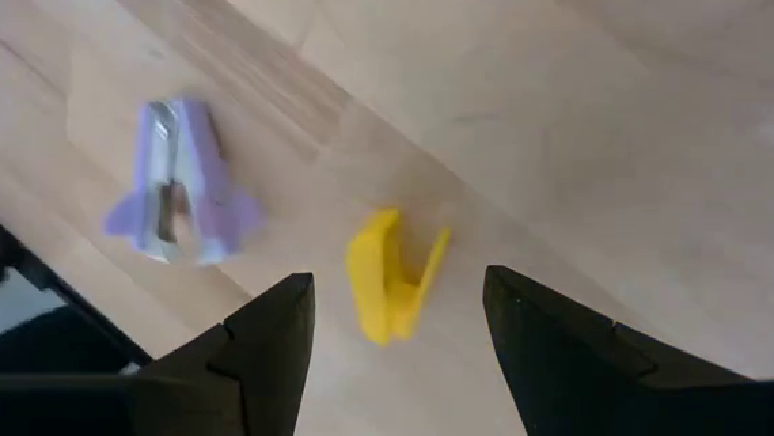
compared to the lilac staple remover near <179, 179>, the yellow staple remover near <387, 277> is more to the right in this shot.
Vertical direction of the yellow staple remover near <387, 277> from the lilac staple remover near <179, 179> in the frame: down
